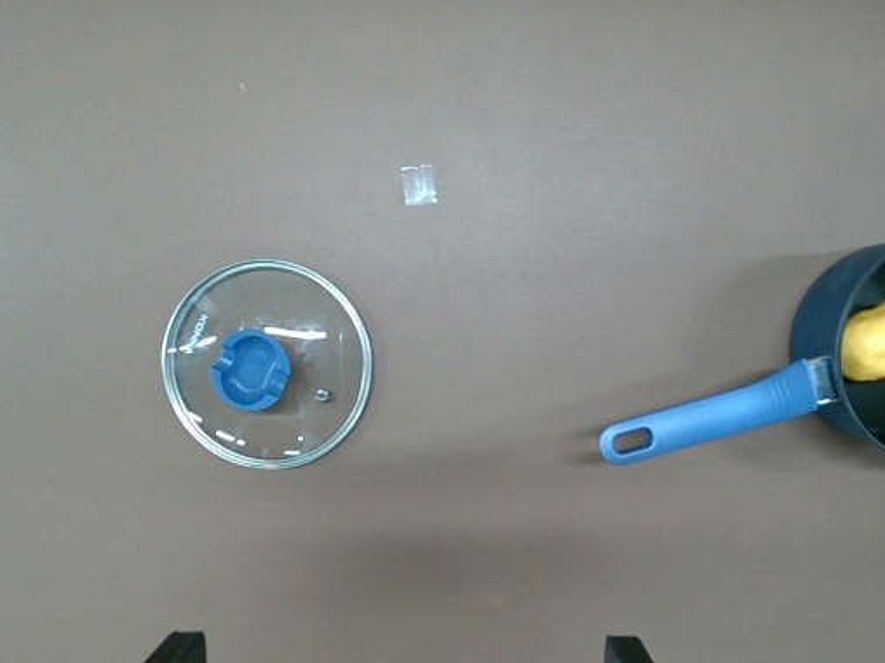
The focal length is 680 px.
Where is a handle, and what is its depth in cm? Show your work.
Location: (784, 395)
Opposite edges: (604, 455), (821, 380)
Apparent size = √((821 - 604)² + (455 - 380)²) = 230 px
Real size ≈ 16.6 cm
Distance from the camera = focal length · real size / apparent size = 680 · 16.6 / 230 = 49.1 cm
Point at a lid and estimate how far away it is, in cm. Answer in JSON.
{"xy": [265, 361], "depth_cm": 51.3}
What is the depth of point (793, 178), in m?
0.527
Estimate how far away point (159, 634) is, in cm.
58.9
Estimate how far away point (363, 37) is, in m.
0.522
